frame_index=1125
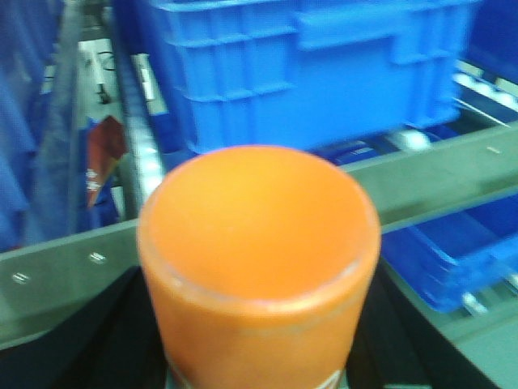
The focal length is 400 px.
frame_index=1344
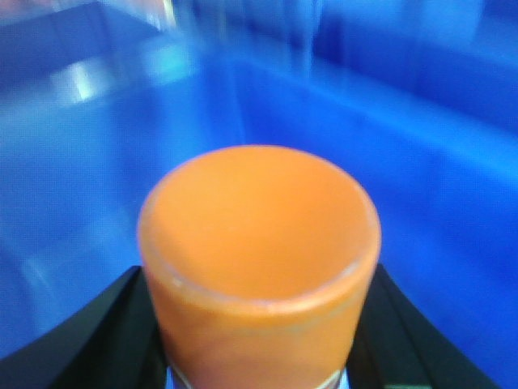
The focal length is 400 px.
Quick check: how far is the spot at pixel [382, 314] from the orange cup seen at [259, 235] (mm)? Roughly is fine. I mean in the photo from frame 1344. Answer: Roughly 30 mm.
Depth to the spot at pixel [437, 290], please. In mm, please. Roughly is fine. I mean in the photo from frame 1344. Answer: Looks like 317 mm.
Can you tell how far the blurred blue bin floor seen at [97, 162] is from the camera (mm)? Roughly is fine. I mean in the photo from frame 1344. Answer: It's 403 mm away.
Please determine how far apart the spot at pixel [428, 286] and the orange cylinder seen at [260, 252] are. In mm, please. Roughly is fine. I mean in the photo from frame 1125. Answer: Estimated: 1020 mm.
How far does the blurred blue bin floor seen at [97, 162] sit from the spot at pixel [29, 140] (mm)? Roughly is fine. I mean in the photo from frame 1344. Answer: Best guess: 65 mm.
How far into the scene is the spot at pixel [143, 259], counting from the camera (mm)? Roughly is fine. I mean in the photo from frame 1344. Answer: It's 77 mm away.
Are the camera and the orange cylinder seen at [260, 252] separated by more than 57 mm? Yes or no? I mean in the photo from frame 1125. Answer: yes
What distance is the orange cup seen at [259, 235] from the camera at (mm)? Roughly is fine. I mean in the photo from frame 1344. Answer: It's 79 mm away.
